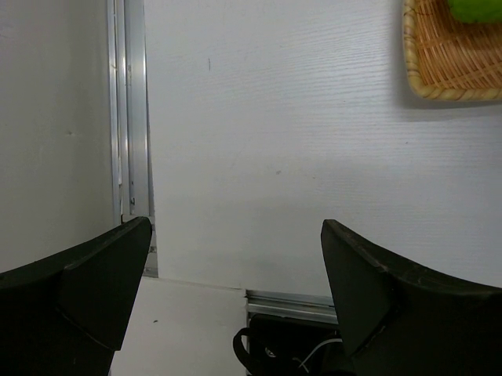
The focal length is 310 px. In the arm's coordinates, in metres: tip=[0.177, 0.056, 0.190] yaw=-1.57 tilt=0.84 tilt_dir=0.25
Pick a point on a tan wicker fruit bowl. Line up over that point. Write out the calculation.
Tan wicker fruit bowl: at (453, 56)
Going straight down, the gripper lands at: (286, 194)
Offset right in the picture ~ 0.141 m
Offset up in the picture ~ 0.122 m
Picture right, in the arm's axes = (cos(yaw), sin(yaw)) = (cos(-1.57), sin(-1.57)) = (0.001, -1.000)
Picture up, in the arm's axes = (-sin(yaw), cos(yaw)) = (1.000, 0.001)
Move = offset right * picture right + offset up * picture up = 0.141 * (0.001, -1.000) + 0.122 * (1.000, 0.001) = (0.122, -0.141) m
Goal = tip + move = (0.177, 0.056) + (0.122, -0.141) = (0.299, -0.085) m
Length of the move = sqrt(0.122**2 + (-0.141)**2) = 0.186 m
Already lined up (within 0.02 m)? 0.186 >= 0.02, so no
